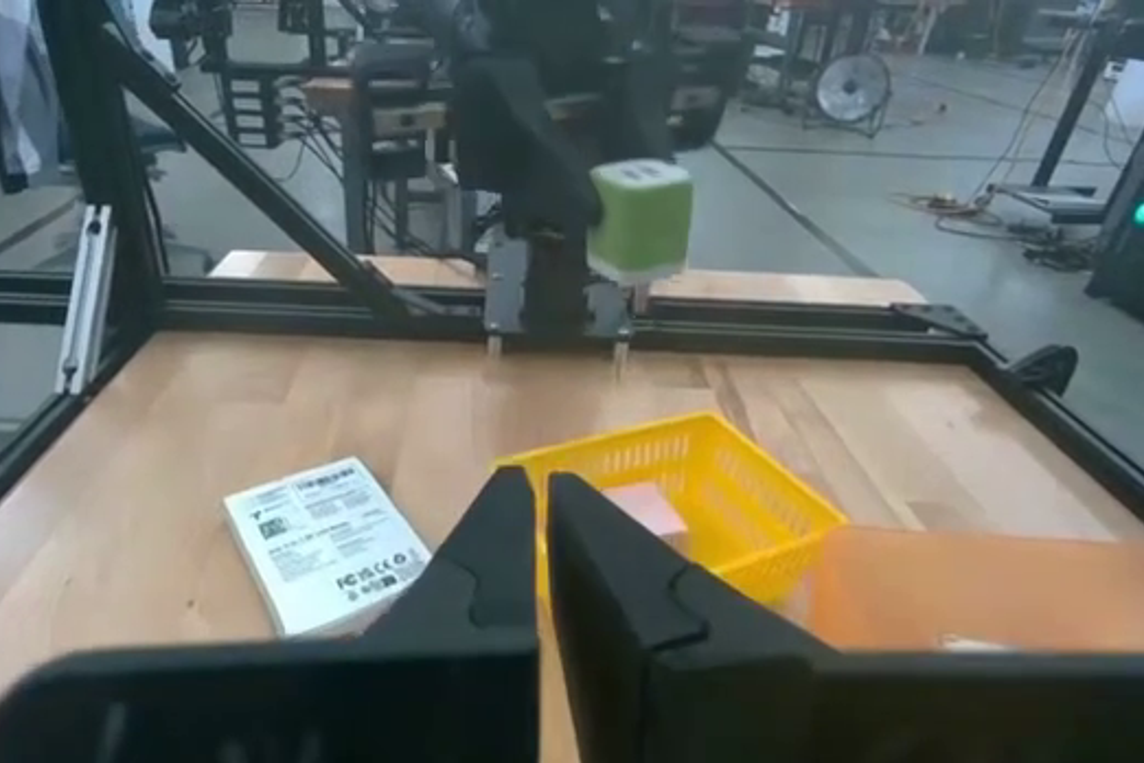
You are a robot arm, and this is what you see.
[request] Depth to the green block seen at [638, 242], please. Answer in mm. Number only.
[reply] 263
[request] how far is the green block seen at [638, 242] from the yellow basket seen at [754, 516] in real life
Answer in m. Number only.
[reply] 0.209
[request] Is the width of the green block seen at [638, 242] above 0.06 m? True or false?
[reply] False.
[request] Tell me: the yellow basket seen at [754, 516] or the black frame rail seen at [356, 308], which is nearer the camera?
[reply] yellow basket
